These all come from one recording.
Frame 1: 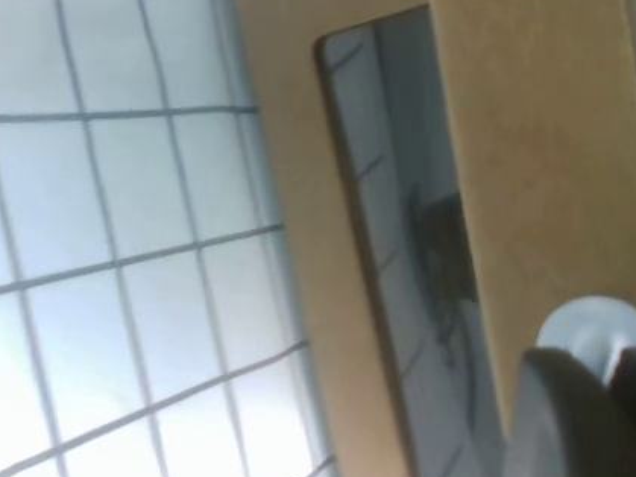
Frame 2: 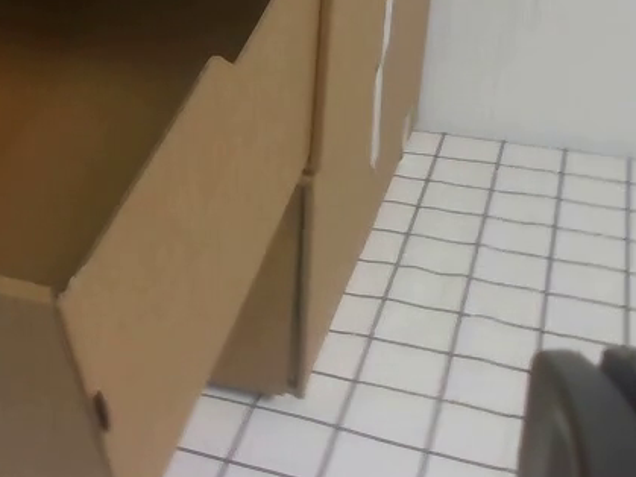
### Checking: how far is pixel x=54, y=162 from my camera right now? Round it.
17 in

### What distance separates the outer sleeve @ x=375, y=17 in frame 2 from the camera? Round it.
19 in

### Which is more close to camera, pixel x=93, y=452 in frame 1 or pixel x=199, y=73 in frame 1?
pixel x=93, y=452 in frame 1

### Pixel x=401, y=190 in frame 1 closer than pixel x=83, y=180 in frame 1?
no

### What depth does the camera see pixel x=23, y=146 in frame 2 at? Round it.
17 in

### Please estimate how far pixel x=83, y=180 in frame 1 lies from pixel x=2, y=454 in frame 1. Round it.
4 in

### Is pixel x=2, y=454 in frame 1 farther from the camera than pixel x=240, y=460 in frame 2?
no

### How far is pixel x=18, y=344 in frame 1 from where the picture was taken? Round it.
10 in

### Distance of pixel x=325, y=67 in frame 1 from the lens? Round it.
14 in

